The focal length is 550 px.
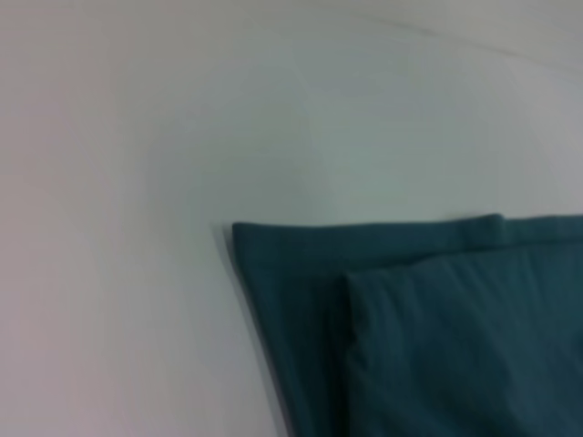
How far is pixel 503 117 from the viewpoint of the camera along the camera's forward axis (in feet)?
1.484

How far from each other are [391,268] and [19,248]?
158 millimetres

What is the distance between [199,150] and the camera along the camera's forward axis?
27.4cm

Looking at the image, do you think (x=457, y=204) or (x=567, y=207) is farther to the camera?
(x=567, y=207)

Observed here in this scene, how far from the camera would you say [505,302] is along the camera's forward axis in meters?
0.292

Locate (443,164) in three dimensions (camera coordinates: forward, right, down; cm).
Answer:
(37.1, 10.5, -3.9)

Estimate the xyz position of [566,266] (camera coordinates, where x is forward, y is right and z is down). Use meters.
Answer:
(0.348, 0.174, 0.027)

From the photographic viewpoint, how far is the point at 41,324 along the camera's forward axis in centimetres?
19.4

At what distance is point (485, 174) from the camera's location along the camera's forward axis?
0.389 m

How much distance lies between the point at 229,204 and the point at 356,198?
81mm

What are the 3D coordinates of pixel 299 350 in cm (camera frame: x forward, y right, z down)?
(23.4, 0.6, 5.4)

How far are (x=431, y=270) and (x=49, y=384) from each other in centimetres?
17.3

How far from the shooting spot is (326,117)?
33.9cm

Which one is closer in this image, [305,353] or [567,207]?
[305,353]

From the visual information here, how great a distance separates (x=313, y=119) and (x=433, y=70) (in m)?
0.158

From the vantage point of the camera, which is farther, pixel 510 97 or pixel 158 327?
pixel 510 97

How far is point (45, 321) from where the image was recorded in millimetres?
195

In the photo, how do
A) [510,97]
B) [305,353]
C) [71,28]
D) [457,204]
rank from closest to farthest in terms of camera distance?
1. [305,353]
2. [71,28]
3. [457,204]
4. [510,97]

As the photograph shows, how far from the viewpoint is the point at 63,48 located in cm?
27.0

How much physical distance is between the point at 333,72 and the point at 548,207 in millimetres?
185

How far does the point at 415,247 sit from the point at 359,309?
0.082 m

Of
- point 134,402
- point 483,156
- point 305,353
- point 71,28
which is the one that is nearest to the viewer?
point 134,402

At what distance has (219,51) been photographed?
1.071 feet
